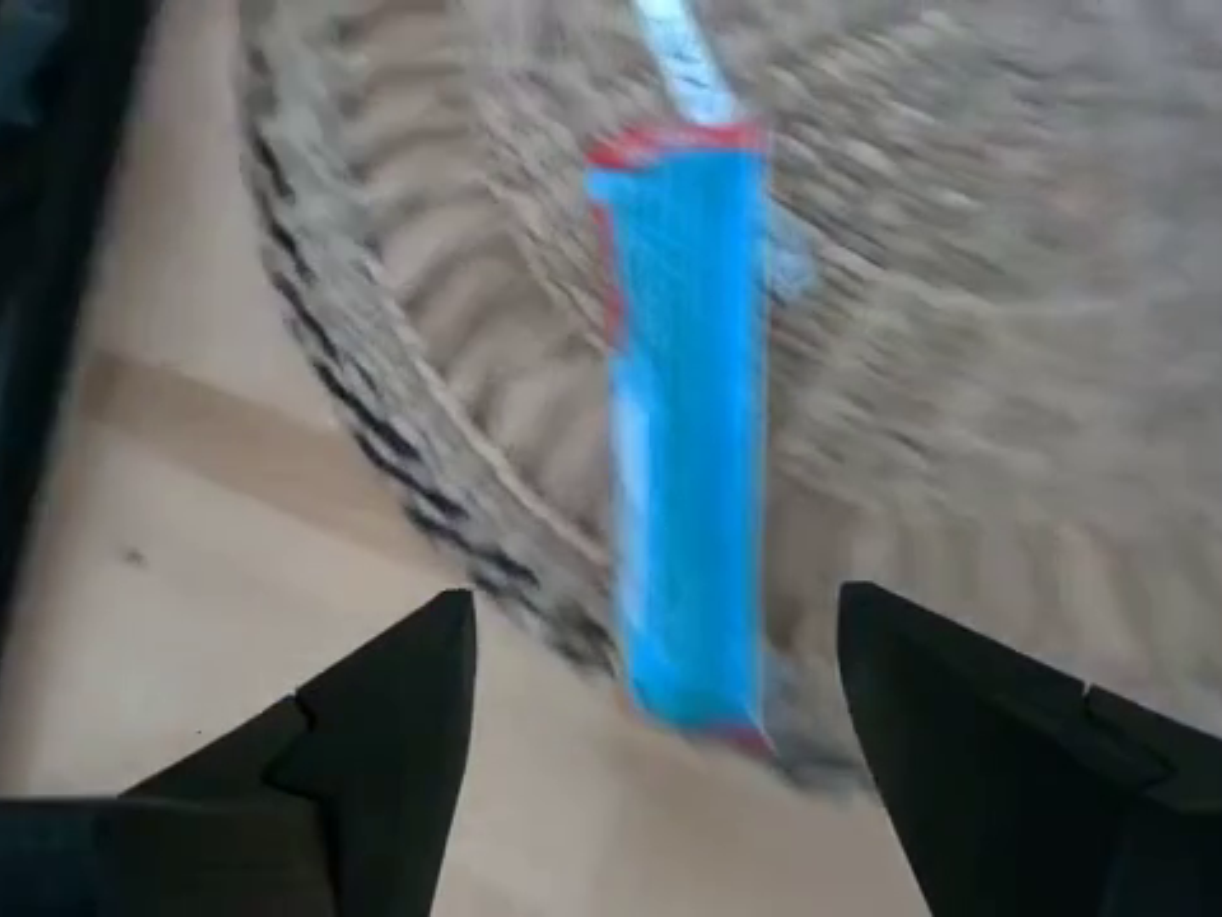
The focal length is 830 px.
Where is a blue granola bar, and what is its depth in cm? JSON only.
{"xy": [686, 419], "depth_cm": 16.7}
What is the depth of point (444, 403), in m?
0.212
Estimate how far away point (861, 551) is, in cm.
18.7
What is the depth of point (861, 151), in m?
0.182
